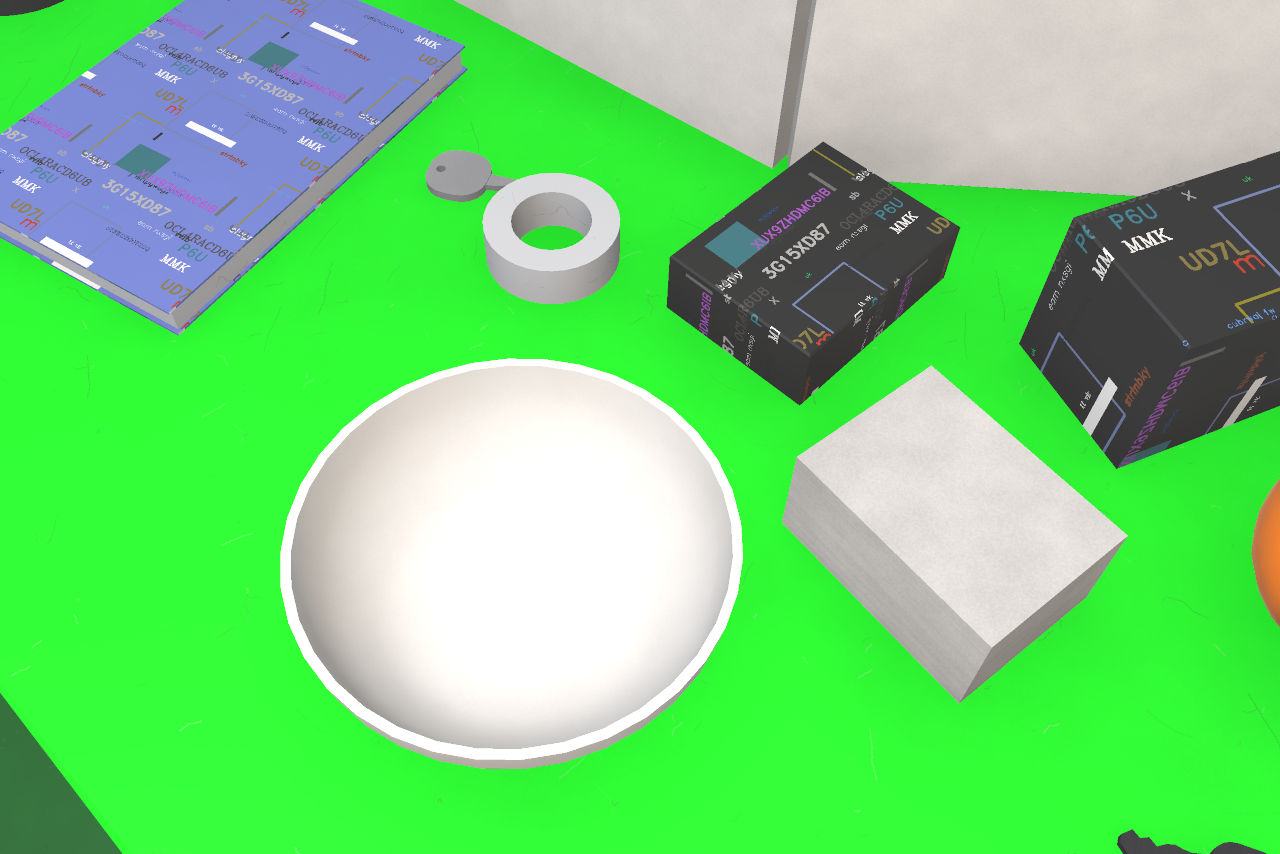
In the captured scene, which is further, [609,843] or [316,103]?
[316,103]

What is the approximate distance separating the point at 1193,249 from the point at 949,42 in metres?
0.123

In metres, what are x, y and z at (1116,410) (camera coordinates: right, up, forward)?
(0.169, 0.006, 0.436)

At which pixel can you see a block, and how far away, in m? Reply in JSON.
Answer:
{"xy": [947, 530], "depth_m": 0.383}

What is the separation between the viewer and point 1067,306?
44.4 cm

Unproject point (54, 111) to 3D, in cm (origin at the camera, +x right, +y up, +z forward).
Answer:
(-25.0, 13.5, 52.6)

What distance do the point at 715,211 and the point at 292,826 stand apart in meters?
0.293

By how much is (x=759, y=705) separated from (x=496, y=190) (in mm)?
250

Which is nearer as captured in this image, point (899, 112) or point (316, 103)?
point (899, 112)

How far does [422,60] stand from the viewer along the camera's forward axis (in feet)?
1.810

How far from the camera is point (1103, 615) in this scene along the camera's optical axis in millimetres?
413

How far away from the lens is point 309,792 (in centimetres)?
37.2

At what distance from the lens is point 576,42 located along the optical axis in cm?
56.3

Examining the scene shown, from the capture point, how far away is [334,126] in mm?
525

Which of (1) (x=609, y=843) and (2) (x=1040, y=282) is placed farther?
(2) (x=1040, y=282)

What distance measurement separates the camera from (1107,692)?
0.397m

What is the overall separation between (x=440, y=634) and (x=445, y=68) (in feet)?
0.913

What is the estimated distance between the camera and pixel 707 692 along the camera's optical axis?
1.292 ft
